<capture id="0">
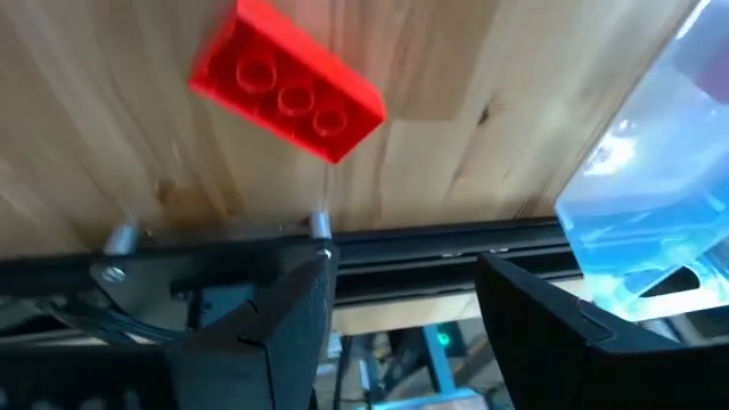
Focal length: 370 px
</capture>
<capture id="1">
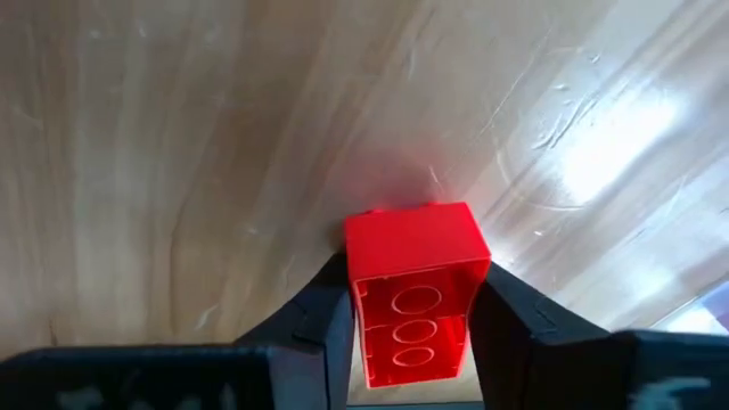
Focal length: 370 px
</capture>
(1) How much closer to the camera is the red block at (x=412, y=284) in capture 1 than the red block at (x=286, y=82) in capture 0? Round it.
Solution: 4 centimetres
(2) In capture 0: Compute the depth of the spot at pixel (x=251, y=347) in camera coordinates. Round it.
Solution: 6 centimetres
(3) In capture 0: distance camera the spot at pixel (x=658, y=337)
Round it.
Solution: 6 centimetres
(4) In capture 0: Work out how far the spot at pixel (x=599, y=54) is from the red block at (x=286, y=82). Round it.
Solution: 15 centimetres
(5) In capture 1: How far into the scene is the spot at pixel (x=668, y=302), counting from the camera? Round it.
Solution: 19 centimetres
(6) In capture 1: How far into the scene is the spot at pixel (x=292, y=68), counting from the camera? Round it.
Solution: 7 centimetres
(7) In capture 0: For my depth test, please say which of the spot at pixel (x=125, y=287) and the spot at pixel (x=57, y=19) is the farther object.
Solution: The spot at pixel (x=125, y=287)
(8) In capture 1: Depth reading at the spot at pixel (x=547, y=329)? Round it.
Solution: 6 centimetres
